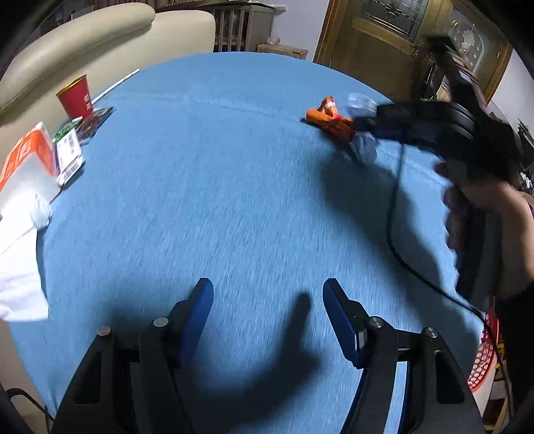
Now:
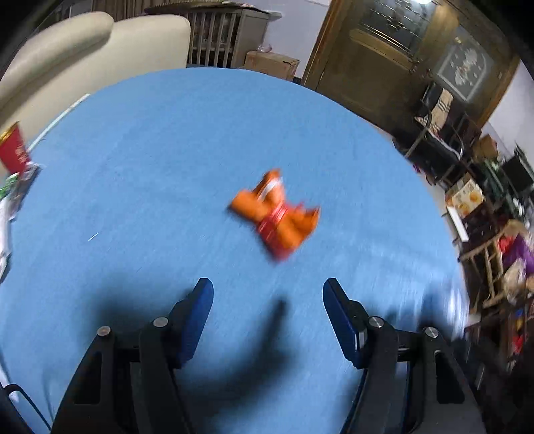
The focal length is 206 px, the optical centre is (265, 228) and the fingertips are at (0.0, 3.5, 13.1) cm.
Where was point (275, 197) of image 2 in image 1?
[332, 111]
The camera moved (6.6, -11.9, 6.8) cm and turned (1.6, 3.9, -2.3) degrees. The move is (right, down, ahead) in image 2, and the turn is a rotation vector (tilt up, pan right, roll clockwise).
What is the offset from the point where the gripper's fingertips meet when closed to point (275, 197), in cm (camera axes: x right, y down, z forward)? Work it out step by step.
Same point in image 1: (332, 111)
Lens distortion: too large to triangulate
Depth by eye ≈ 17.8 cm
Right of the camera = (x - centre x) × depth / focal length = (275 - 265) × 17.8 / 206 = 0.9 cm
Down from the camera = (y - centre y) × depth / focal length = (197 - 228) × 17.8 / 206 = -2.7 cm
From the fingertips = (right, down, depth) - fingertips = (0.9, -2.7, 17.8) - (0.0, 3.5, 13.1) = (0.9, -6.2, 4.7) cm
Would the fingertips close on that exact spot? no
